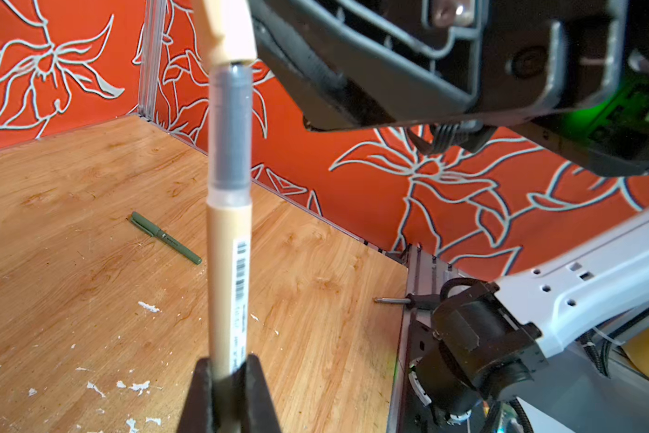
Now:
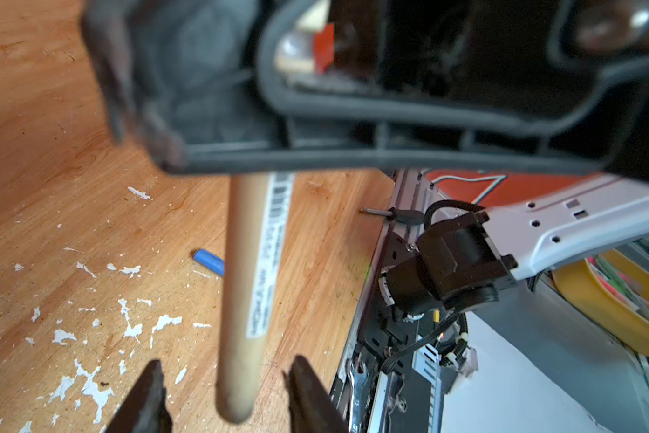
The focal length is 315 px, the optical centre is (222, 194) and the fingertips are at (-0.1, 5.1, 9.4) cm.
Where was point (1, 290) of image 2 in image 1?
[13, 418]
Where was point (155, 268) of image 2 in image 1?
[164, 382]
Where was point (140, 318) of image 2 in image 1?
out of view
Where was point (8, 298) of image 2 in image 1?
[19, 426]
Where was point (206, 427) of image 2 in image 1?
out of view
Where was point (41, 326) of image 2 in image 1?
out of view
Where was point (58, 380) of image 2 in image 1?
out of view
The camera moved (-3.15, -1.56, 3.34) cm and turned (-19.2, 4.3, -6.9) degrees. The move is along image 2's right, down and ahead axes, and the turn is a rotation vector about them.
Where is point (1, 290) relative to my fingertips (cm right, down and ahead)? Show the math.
In image 1: (13, 418)
Lens distortion: small, but non-square pixels can throw off triangulation
Depth ≈ 27.3 cm
Right of the camera ≈ -19.2 cm
Down from the camera ≈ 7.8 cm
From the fingertips = (right, down, depth) - fingertips = (-19.2, 7.8, 27.3) - (-0.1, 5.1, 9.4) = (-19.1, 2.7, 17.9) cm
Between the fingers? no
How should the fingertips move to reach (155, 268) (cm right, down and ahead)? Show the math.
In image 1: (164, 382)
Lens distortion: small
Corrected for the turn = (164, 382) rotated by (19.2, -4.3, 6.9) degrees = (134, 253)
Disparity in x = 134 - 155 = -21 px
Pixels from centre = 134 - 222 = -88 px
Depth = (focal length · move right - pixels from centre · move ahead) / disparity = (315 · (-3.15) - (-88) · 3.34) / (-21) = (-992.25 - (-293.92)) / (-21) = -698.33 / (-21) = 33.3 cm
Right of the camera ≈ -7.0 cm
Down from the camera ≈ 7.3 cm
From the fingertips = (right, down, depth) - fingertips = (-7.0, 7.3, 33.3) - (-0.1, 5.1, 9.4) = (-6.9, 2.2, 23.9) cm
Between the fingers? no
